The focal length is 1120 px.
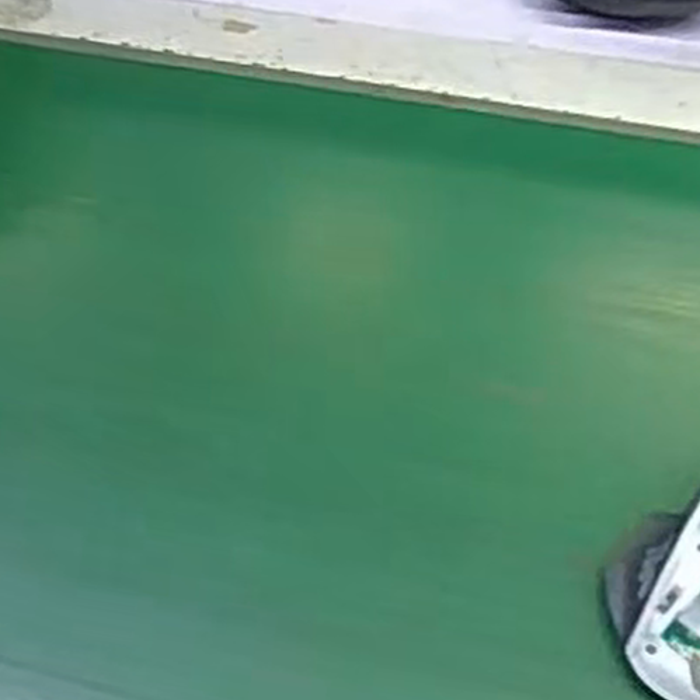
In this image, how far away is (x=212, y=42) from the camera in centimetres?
63.4

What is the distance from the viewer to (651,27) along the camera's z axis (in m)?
0.643

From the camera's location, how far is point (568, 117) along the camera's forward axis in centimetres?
60.5

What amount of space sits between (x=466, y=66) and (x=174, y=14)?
0.567 ft

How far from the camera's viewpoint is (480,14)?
65.1cm

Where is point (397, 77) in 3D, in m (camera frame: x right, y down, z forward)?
(0.025, -0.147, 0.618)

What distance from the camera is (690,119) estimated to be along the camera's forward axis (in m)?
0.600

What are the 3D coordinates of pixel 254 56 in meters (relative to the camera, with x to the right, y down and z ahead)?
(-0.054, -0.163, 0.626)

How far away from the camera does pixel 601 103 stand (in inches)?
23.94

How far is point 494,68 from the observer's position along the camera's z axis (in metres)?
0.625

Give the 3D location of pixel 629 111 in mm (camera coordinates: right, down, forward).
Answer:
(143, -124, 605)

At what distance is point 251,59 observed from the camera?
625mm

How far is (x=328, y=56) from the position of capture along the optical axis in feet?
2.061

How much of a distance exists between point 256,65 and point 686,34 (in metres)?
0.237
